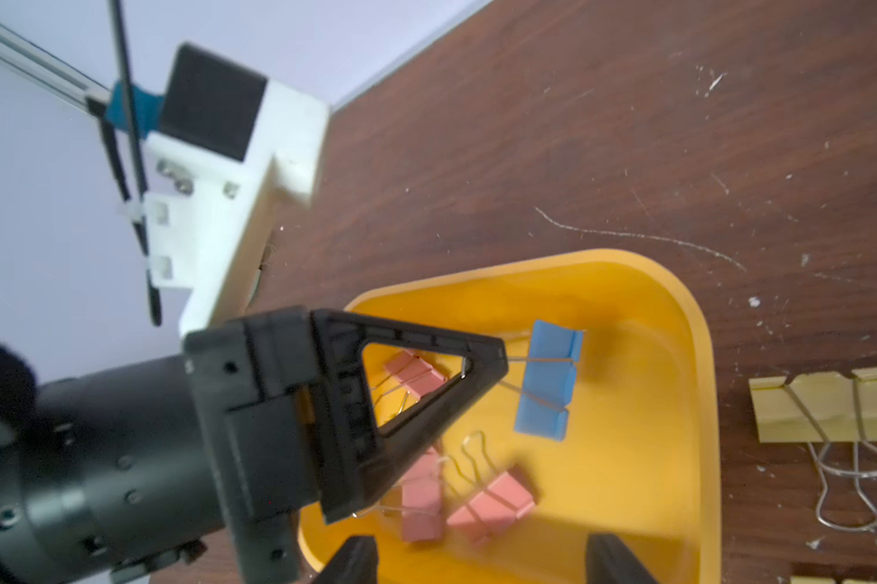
Input: Which side of the frame must the pink clip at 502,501 be shifted toward so it is in line with the gripper?
Output: left
Input: The gripper stays where it is. In which sideways direction in the picture should the bright yellow plastic storage box at 628,479 be moved to line up with it?
Output: left
